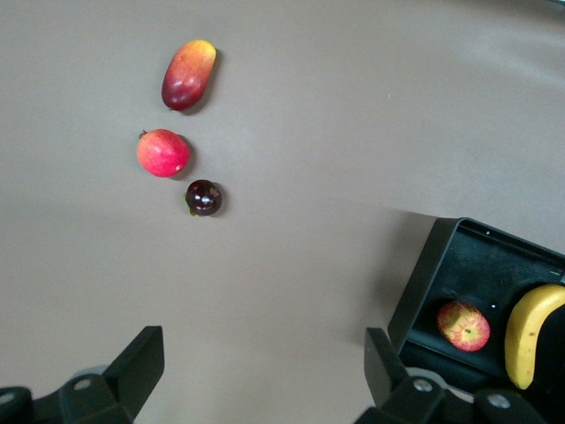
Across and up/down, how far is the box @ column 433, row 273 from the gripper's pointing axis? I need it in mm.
right 224 millimetres, down 50 millimetres

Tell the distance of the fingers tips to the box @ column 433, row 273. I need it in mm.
400 millimetres

